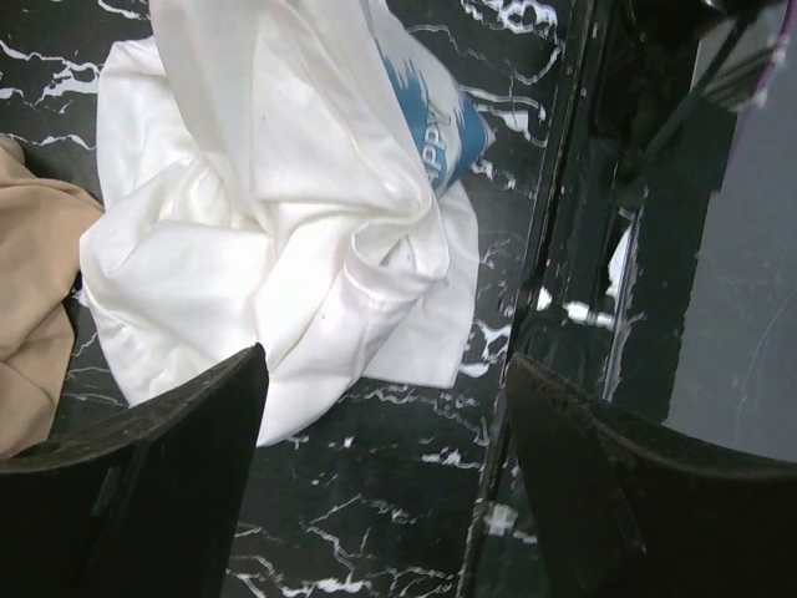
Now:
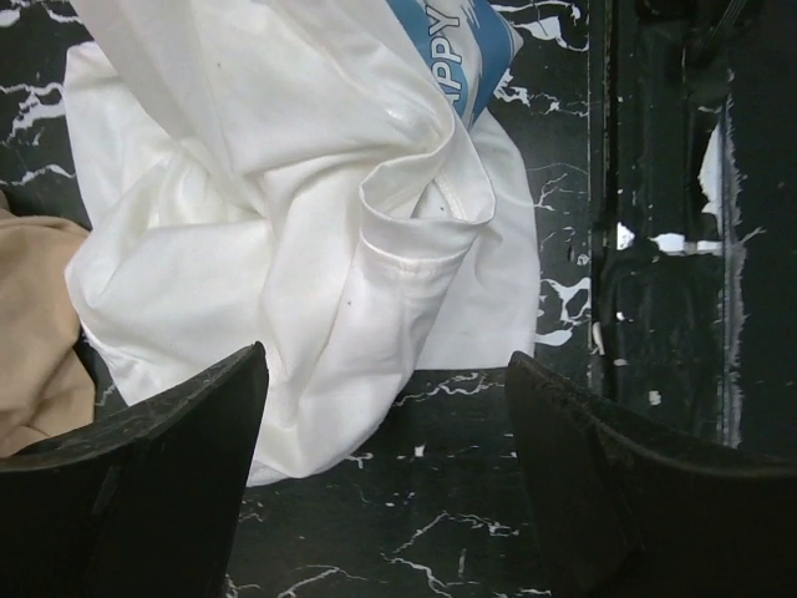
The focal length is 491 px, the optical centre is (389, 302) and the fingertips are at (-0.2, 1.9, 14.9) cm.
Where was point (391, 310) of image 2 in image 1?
[355, 329]
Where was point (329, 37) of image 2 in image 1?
[354, 124]
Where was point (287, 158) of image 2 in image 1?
[299, 198]
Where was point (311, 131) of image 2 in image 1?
[324, 184]
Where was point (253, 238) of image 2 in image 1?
[254, 248]
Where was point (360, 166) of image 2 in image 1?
[354, 216]
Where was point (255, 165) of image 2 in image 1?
[273, 196]
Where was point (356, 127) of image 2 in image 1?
[359, 190]
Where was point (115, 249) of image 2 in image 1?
[133, 231]
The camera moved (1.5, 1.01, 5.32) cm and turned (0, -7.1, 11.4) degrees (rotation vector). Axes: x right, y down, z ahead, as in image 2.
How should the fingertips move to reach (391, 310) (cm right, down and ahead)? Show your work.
Match in image 1: (355, 329)
Lens distortion: small
Without the rotation = (355, 329) rotated by (0, 7.1, -11.4) degrees = (422, 329)
Parallax in x = 422 − 391 = 31 px
Pixels from centre = 422 − 389 = 33 px
Depth = (focal length × move right − pixels from centre × move ahead) / parallax = (491 × 1.5 − 33 × 5.32) / 31 = (736.5 − 175.56) / 31 = 560.94 / 31 = 18.1 cm
Right of the camera = (x − centre x) × depth / focal length = (391 − 389) × 18.1 / 491 = 0.1 cm
Down from the camera = (y − centre y) × depth / focal length = (310 − 302) × 18.1 / 491 = 0.3 cm
From the fingertips = (right, down, depth) − fingertips = (0.1, 0.3, 18.1) − (-0.2, 1.9, 14.9) = (0.3, -1.6, 3.2) cm
Between the fingers? no
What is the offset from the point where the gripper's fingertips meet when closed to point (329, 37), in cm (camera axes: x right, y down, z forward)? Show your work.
Match in image 1: (354, 124)
Lens distortion: small
Without the rotation = (354, 124) rotated by (0, 7.1, -11.4) degrees = (380, 129)
Parallax in y = 129 − 37 = 92 px
Pixels from centre = 129 − 302 = -173 px
Depth = (focal length × move down − pixels from centre × move ahead) / parallax = (491 × 1.01 − (-173) × 5.32) / 92 = (495.91 − (-920.36)) / 92 = 1416.27 / 92 = 15.4 cm
Right of the camera = (x − centre x) × depth / focal length = (329 − 389) × 15.4 / 491 = -1.9 cm
Down from the camera = (y − centre y) × depth / focal length = (37 − 302) × 15.4 / 491 = -8.3 cm
From the fingertips = (right, down, depth) − fingertips = (-1.9, -8.3, 15.4) − (-0.2, 1.9, 14.9) = (-1.7, -10.2, 0.5) cm
Between the fingers? no
